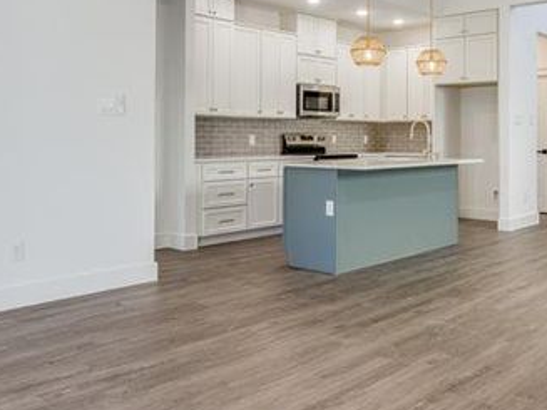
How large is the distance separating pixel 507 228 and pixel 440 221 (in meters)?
1.57

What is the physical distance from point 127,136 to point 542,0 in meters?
5.07

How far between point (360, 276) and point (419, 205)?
1.25m

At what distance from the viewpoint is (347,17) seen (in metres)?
8.14

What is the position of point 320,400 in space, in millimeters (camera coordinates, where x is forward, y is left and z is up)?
(2946, -234, -868)

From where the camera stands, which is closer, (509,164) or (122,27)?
(122,27)

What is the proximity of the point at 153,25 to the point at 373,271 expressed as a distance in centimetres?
282

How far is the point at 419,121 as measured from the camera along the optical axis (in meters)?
8.59

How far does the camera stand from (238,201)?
283 inches

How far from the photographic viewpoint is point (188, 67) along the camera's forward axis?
6.51 meters

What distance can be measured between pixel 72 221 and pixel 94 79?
109cm

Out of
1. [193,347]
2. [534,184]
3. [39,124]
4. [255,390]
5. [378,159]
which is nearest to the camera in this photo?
[255,390]

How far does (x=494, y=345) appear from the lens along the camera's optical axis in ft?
11.6

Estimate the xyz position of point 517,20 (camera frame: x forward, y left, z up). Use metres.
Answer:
(7.43, -3.12, 2.34)

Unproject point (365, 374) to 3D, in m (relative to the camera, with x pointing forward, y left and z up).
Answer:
(3.23, -0.48, -0.83)

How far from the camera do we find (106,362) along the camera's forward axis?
3.55 metres

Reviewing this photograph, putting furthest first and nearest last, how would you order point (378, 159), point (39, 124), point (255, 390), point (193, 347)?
point (378, 159)
point (39, 124)
point (193, 347)
point (255, 390)

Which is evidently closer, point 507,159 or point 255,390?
point 255,390

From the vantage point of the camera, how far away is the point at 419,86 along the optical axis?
8.50 metres

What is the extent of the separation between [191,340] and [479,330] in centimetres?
173

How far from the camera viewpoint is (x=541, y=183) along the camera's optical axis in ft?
30.2

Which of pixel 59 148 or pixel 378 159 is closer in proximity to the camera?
pixel 59 148

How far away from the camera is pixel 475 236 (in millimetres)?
7221
